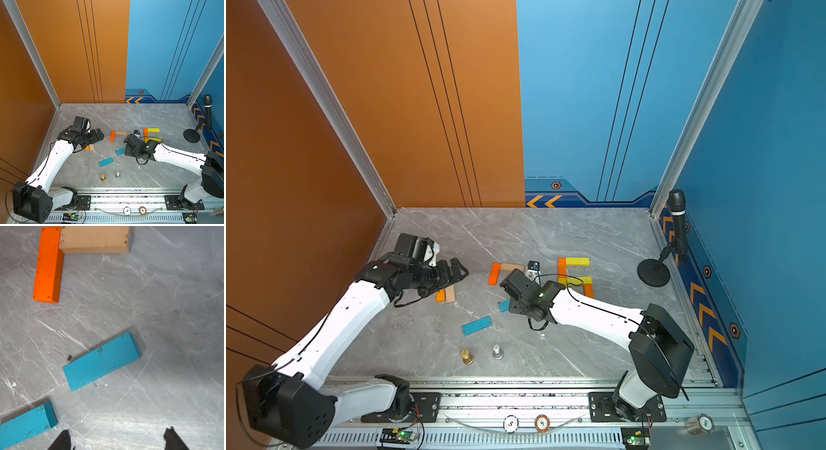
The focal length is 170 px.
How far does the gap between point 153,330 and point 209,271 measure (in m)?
0.08

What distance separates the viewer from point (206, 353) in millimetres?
168

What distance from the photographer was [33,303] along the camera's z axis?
238 mm

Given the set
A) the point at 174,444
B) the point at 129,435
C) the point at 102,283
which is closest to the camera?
the point at 174,444

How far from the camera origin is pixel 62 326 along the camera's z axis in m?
0.22

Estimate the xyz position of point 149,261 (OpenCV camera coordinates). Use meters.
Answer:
(0.044, -0.083, 0.194)

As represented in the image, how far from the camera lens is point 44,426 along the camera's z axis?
20.1 cm

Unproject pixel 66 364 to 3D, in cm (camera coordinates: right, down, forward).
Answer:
(-5.8, 3.2, 21.5)

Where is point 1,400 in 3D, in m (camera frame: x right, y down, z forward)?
(-0.158, 0.083, 0.241)

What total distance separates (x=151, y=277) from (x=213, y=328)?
0.09m

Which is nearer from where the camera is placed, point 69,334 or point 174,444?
point 174,444

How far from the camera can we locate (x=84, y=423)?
0.20m

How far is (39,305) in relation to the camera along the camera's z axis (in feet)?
0.77

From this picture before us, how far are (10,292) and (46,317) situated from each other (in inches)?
2.88

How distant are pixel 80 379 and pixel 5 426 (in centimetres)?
12.4

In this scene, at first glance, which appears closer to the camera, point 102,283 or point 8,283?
point 102,283

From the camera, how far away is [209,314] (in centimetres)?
17.1

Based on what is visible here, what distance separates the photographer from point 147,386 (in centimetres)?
18.3

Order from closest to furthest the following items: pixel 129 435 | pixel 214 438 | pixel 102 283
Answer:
pixel 214 438 < pixel 129 435 < pixel 102 283

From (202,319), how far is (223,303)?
0.084ft

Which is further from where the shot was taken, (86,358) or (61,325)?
(61,325)

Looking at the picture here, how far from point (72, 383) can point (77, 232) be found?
171mm

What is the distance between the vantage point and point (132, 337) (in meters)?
0.19
